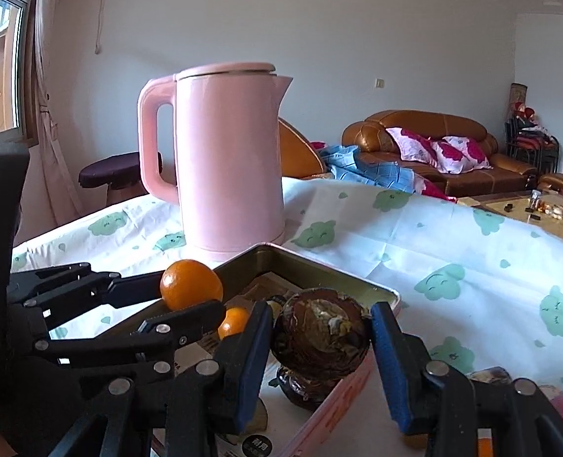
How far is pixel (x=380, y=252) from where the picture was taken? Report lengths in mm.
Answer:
355 mm
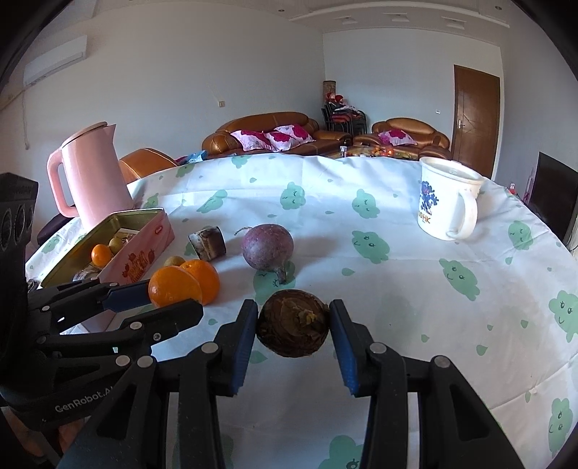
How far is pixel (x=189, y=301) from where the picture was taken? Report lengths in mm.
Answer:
126 mm
